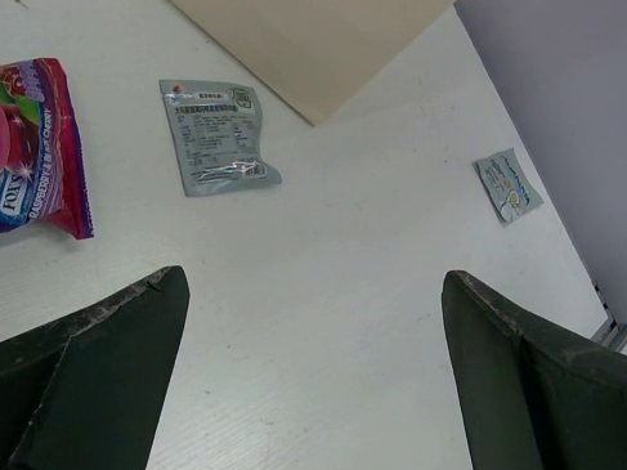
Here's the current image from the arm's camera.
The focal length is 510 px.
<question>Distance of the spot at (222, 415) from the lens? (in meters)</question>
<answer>about 0.378 meters</answer>
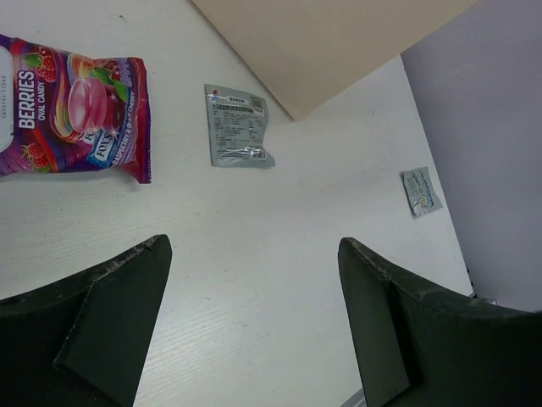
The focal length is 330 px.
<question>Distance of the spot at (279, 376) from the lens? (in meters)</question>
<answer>about 0.396 meters</answer>
